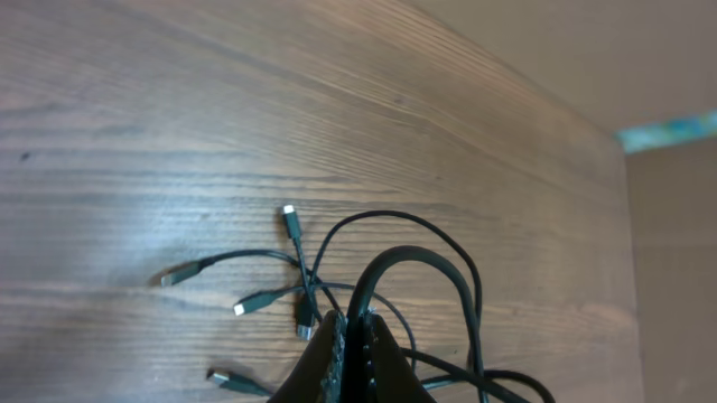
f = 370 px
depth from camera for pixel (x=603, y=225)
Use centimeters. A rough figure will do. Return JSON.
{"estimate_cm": 72}
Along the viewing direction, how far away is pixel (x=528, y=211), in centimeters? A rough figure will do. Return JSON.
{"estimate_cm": 57}
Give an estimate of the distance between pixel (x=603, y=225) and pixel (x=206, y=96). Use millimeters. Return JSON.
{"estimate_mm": 757}
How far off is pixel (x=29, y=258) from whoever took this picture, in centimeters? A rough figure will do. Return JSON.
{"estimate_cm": 23}
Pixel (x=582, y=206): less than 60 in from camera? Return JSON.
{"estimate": true}
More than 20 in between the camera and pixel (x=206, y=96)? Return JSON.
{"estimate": false}
